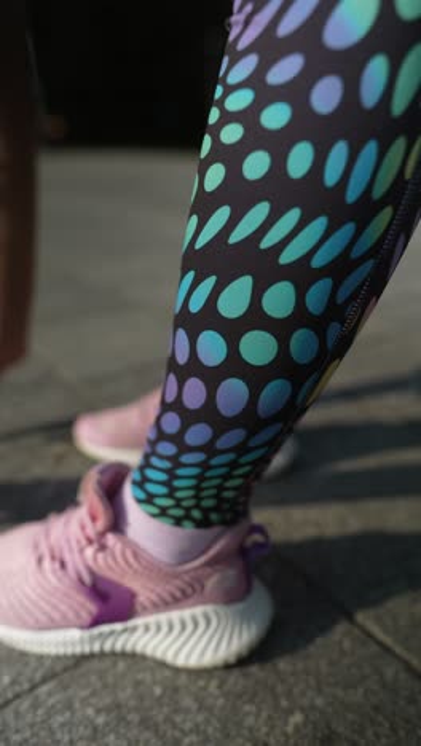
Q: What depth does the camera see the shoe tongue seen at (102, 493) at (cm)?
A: Estimated at 69.2 centimeters.
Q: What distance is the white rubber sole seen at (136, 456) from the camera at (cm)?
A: Approximately 99.0 centimeters.
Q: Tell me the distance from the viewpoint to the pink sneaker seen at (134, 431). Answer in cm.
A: Its depth is about 98.5 centimeters.
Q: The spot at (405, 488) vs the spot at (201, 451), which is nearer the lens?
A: That's the spot at (201, 451).
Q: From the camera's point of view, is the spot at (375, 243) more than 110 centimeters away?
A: No
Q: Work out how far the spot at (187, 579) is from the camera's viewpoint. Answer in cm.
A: The spot at (187, 579) sits about 69.1 centimeters away.
